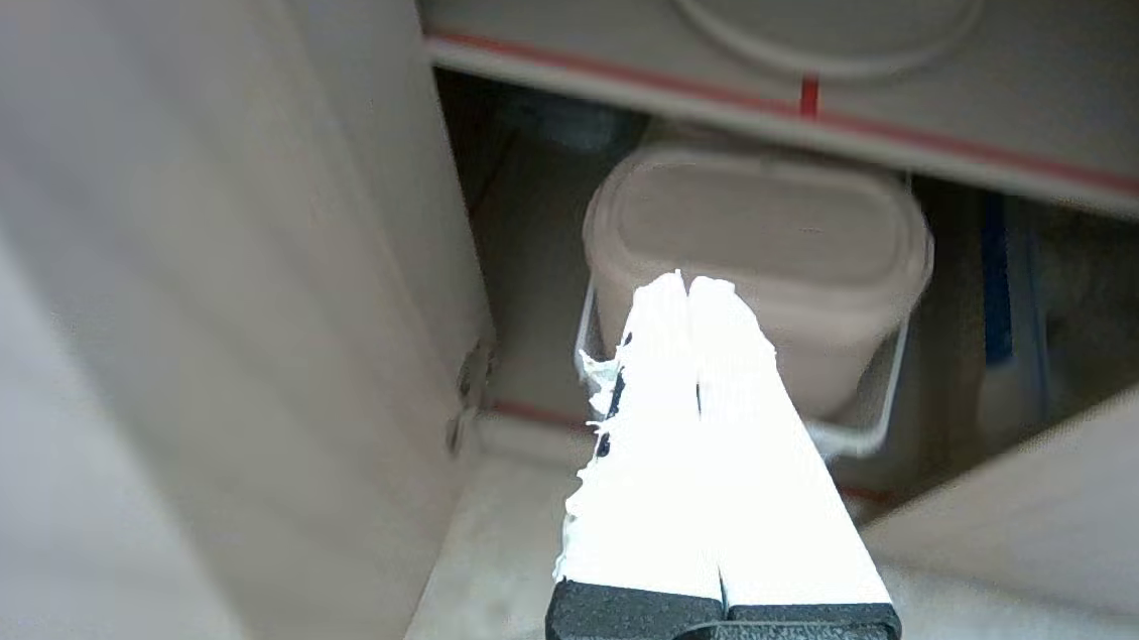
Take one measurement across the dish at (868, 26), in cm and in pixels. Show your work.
Actual size ≈ 16.0 cm
Opposite edges: (700, 26), (972, 26)
Size in pixels = 972 − 700 = 272 px
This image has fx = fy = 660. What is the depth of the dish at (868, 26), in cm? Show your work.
Distance = focal length × actual size ÷ size in pixels = 660 × 16.0 ÷ 272 = 38.8 cm
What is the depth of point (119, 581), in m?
0.246
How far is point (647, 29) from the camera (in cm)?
38.8
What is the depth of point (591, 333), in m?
0.542
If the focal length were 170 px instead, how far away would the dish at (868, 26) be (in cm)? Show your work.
Distance = focal length × actual size ÷ size in pixels = 170 × 16.0 ÷ 272 = 10.0 cm
